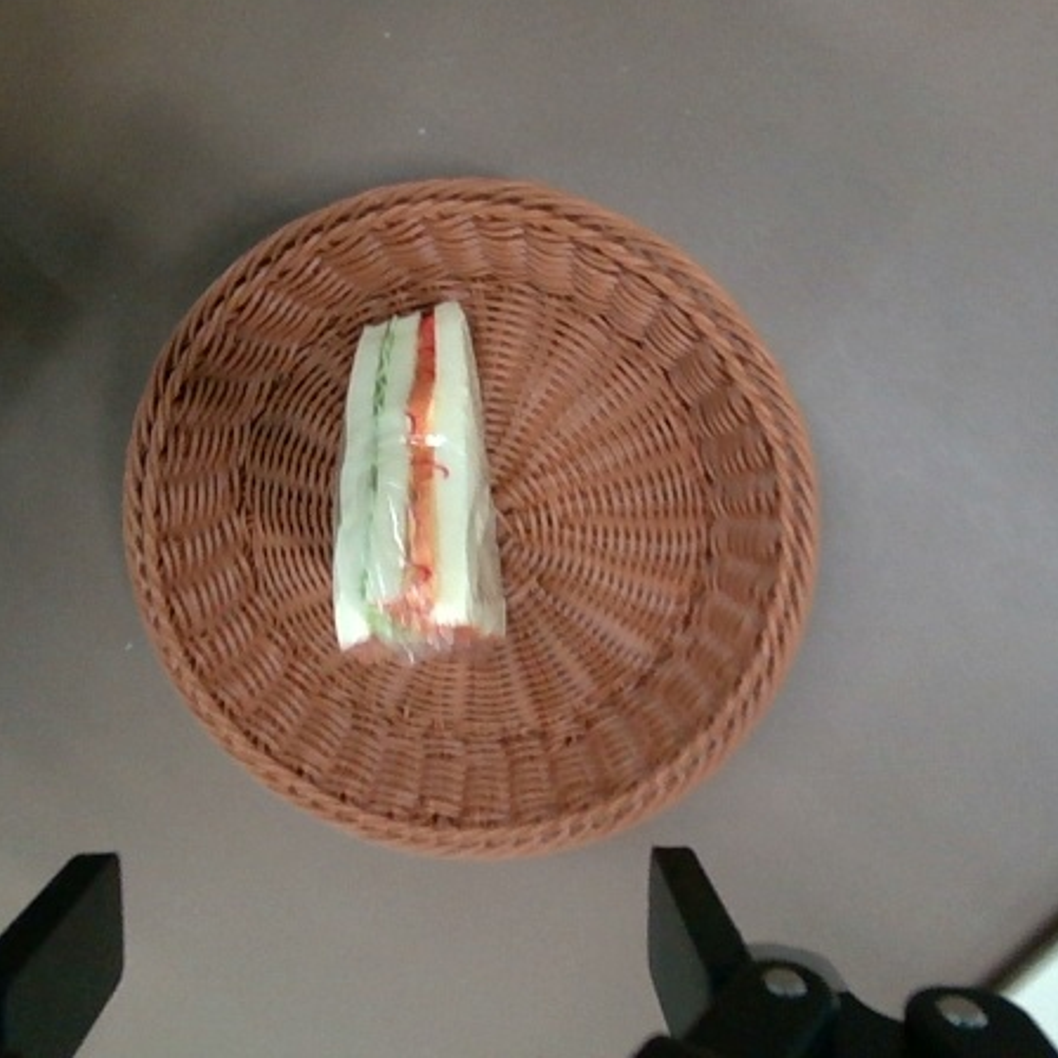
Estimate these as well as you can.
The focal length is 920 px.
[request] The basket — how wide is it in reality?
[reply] approx. 29.2cm
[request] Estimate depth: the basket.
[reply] approx. 41.6cm
